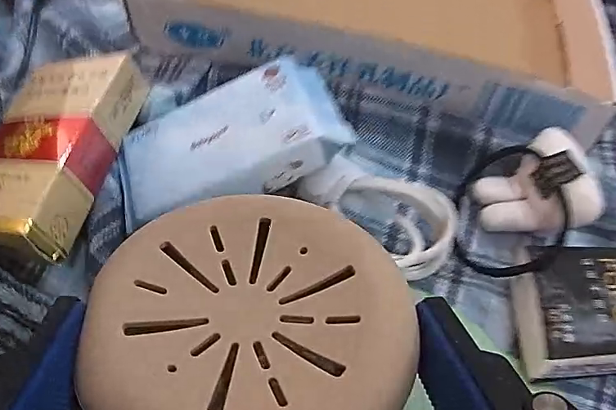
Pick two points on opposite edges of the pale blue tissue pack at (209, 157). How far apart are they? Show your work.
Physical span ≈ 8.5 cm
Edges: (123, 201), (331, 97)
Span in the image = √((331 − 123)² + (201 − 97)²) = 233 px
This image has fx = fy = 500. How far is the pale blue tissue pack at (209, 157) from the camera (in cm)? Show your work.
Distance from the camera = focal length × physical span ÷ span in the image = 500 × 8.5 ÷ 233 = 18.2 cm
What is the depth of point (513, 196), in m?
0.181
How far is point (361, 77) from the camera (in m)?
0.215
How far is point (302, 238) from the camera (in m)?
0.120
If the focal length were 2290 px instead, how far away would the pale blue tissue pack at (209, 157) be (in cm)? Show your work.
Distance from the camera = focal length × physical span ÷ span in the image = 2290 × 8.5 ÷ 233 = 83.5 cm
